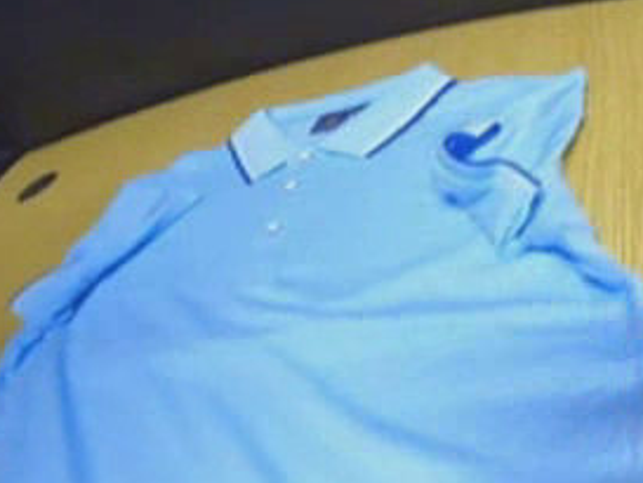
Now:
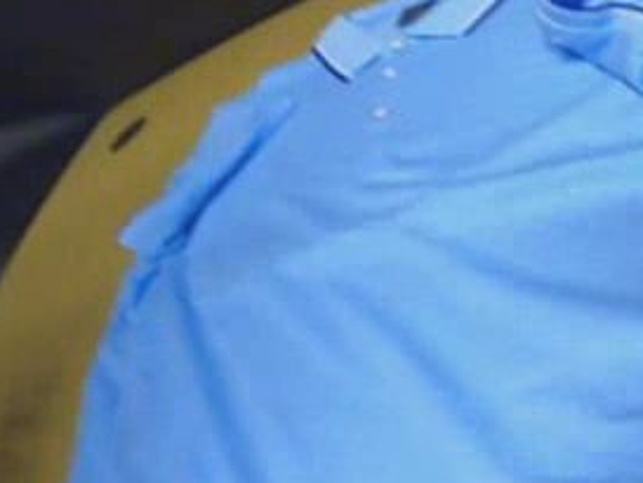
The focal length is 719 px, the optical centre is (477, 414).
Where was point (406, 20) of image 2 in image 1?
[320, 128]
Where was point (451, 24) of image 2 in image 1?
[357, 143]
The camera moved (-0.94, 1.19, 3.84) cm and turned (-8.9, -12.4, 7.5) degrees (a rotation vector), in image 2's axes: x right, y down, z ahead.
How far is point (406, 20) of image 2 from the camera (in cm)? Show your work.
Match in image 1: (320, 128)
Lens distortion: too large to triangulate
Depth by eye ≈ 40.4 cm
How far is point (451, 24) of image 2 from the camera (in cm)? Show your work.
Match in image 1: (357, 143)
Lens distortion: too large to triangulate
Depth by eye ≈ 36.6 cm
